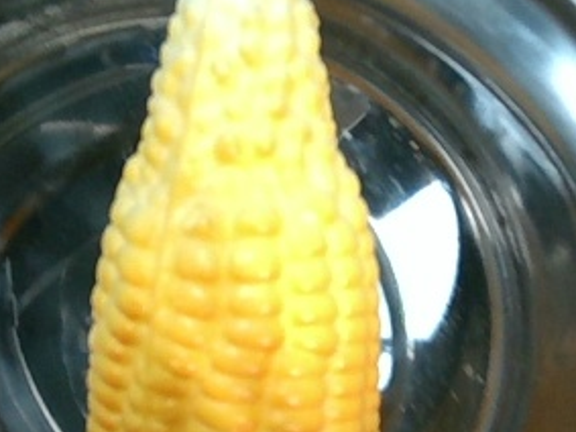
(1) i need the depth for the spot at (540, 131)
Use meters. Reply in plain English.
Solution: The camera sees the spot at (540, 131) at a depth of 0.158 meters.
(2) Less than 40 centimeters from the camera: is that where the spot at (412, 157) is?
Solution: Yes
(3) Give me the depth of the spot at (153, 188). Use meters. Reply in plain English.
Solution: The spot at (153, 188) sits 0.102 meters from the camera.
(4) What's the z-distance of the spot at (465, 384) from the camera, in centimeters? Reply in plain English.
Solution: The estimated depth of the spot at (465, 384) from the camera is 22.0 centimeters.
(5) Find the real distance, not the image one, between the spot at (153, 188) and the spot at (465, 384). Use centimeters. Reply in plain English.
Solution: The spot at (153, 188) and the spot at (465, 384) sit about 14.5 centimeters from each other.
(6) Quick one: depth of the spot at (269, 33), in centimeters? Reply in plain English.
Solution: The spot at (269, 33) is at a depth of 10.4 centimeters.
